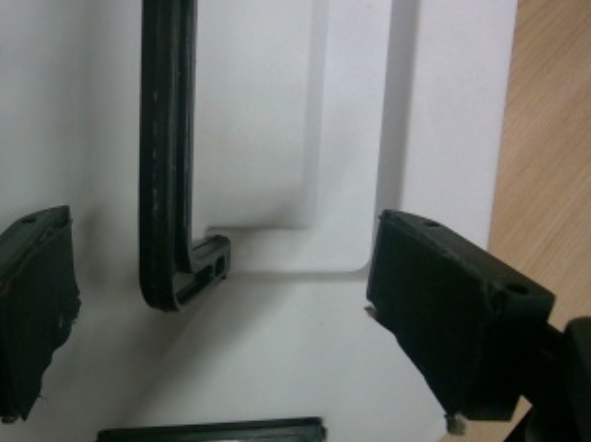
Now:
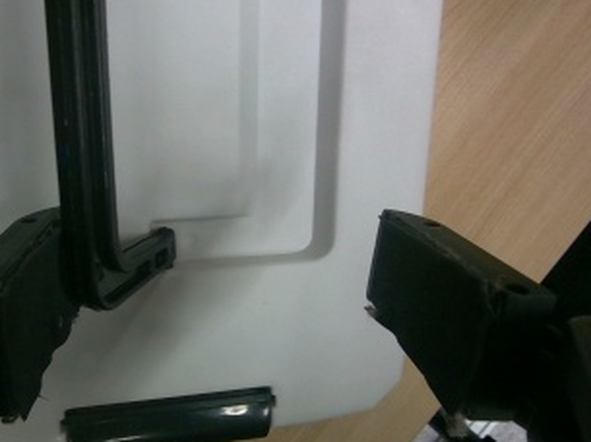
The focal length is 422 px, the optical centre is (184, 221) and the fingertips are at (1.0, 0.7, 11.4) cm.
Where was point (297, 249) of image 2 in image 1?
[356, 267]
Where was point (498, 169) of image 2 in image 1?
[557, 199]
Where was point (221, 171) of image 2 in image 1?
[283, 180]
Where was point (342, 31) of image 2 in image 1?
[412, 42]
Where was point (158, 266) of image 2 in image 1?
[217, 273]
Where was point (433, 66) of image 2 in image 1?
[503, 83]
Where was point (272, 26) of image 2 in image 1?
[341, 32]
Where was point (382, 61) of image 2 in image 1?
[452, 74]
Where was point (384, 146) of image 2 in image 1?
[450, 163]
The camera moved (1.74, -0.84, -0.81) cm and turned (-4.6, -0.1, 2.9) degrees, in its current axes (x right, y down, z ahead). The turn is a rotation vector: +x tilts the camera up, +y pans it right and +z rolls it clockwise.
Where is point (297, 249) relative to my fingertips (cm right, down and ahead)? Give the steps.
In image 1: (356, 267)
Lens distortion: small
With the camera's turn undone = (356, 267) rotated by (4.6, 0.1, -2.9) degrees = (357, 224)
Parallax in x = 357 - 297 = 60 px
Pixels from centre = 357 - 184 = 173 px
Depth = (focal length * move right - pixels from centre * move ahead) / parallax = (422 * 1.74 - 173 * (-0.81)) / 60 = (734.28 - (-140.13)) / 60 = 874.41 / 60 = 14.6 cm
Right of the camera = (x - centre x) * depth / focal length = (297 - 184) * 14.6 / 422 = 3.9 cm
Down from the camera = (y - centre y) * depth / focal length = (249 - 221) * 14.6 / 422 = 1.0 cm
From the fingertips = (right, down, depth) - fingertips = (3.9, 1.0, 14.6) - (1.0, 0.7, 11.4) = (2.9, 0.3, 3.2) cm
Would the fingertips close on that exact spot? no
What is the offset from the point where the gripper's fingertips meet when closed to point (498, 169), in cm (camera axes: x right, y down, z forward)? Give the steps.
In image 1: (557, 199)
Lens distortion: small
With the camera's turn undone = (557, 199) rotated by (4.6, 0.1, -2.9) degrees = (559, 146)
Parallax in x = 559 - 498 = 61 px
Pixels from centre = 559 - 184 = 375 px
Depth = (focal length * move right - pixels from centre * move ahead) / parallax = (422 * 1.74 - 375 * (-0.81)) / 61 = (734.28 - (-303.75)) / 61 = 1038.03 / 61 = 17.0 cm
Right of the camera ~ 12.8 cm
Down from the camera ~ -2.1 cm
From the fingertips = (right, down, depth) - fingertips = (12.8, -2.1, 17.0) - (1.0, 0.7, 11.4) = (11.8, -2.8, 5.6) cm
Would the fingertips close on that exact spot? no
